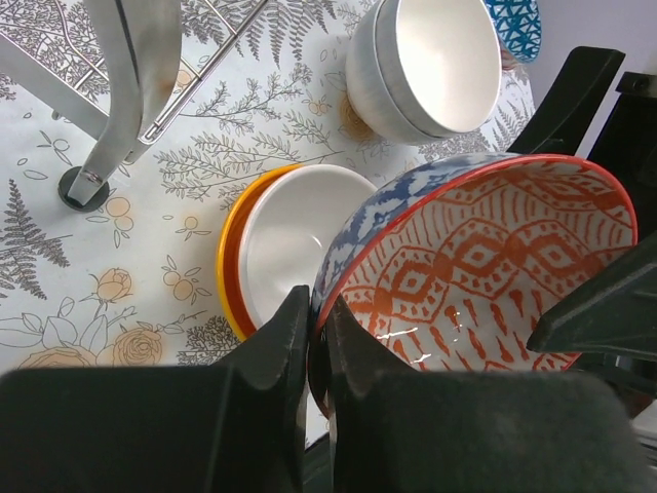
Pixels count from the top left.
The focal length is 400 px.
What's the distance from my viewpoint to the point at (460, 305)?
6.9 inches

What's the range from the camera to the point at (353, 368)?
3.1 inches

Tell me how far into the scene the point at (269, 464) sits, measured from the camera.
2.5 inches

